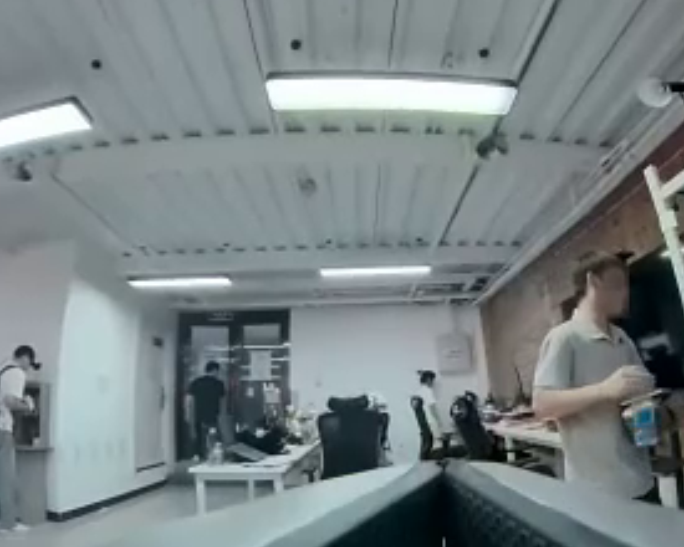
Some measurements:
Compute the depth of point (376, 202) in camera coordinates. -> 359 cm
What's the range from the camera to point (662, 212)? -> 122 cm
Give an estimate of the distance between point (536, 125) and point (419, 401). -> 360 cm
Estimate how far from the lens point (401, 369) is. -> 516 cm
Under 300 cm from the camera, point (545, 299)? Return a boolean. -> False
